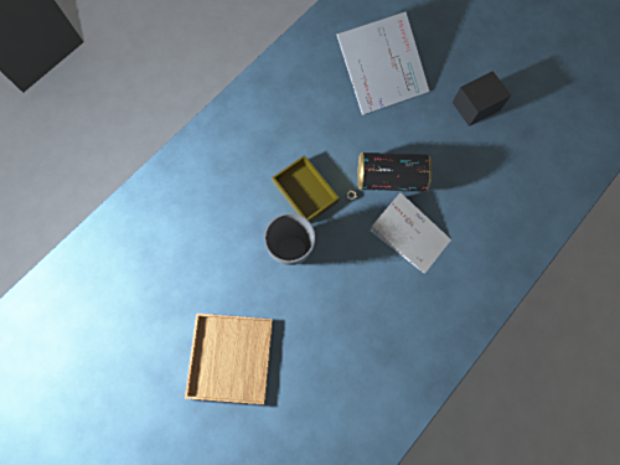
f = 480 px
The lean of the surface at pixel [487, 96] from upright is 90 degrees.
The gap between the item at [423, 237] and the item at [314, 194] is 77 millimeters.
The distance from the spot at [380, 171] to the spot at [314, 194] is 128 millimeters.
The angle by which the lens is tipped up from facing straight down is 16 degrees.
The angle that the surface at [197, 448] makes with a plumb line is 90 degrees.
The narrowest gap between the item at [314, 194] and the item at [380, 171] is 40 millimeters.
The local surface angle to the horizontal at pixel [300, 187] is 0 degrees.
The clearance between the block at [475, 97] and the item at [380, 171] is 122 millimeters.
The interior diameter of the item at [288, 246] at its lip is 76 millimeters.
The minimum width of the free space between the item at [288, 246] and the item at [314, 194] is 20 millimeters.
